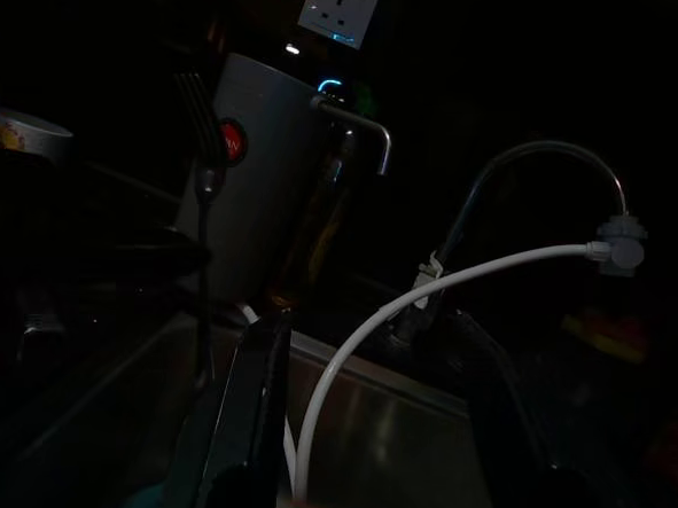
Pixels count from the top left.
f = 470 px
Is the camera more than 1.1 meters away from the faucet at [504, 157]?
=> no
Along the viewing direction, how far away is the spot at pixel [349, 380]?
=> 0.531 meters
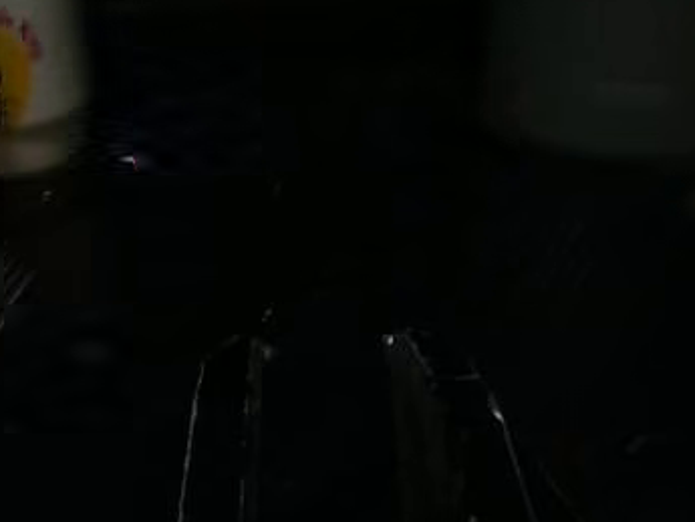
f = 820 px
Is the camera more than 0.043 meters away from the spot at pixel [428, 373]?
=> yes
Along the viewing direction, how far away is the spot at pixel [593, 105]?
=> 0.353 meters
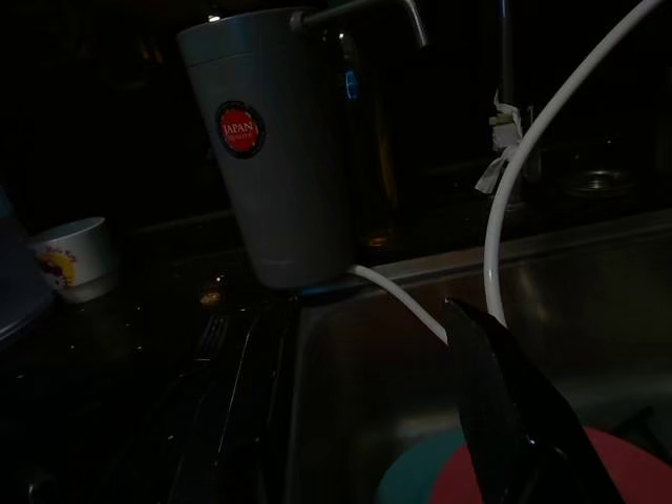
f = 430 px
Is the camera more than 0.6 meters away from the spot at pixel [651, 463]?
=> no
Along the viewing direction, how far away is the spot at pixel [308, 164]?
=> 0.375 meters
